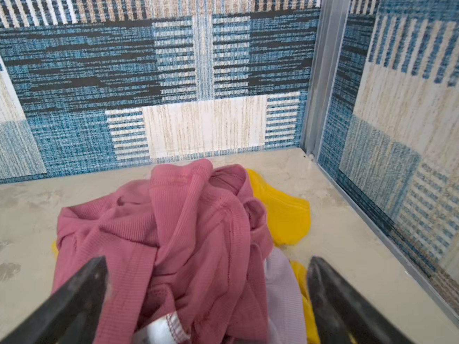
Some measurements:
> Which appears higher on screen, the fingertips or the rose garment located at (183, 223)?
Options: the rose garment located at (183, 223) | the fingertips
the rose garment located at (183, 223)
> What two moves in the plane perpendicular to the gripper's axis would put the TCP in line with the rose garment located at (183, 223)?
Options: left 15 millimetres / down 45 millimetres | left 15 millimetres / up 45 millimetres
left 15 millimetres / down 45 millimetres
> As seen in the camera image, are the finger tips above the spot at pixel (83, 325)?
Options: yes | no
yes
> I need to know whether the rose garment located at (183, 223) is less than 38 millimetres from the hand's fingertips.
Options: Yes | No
No
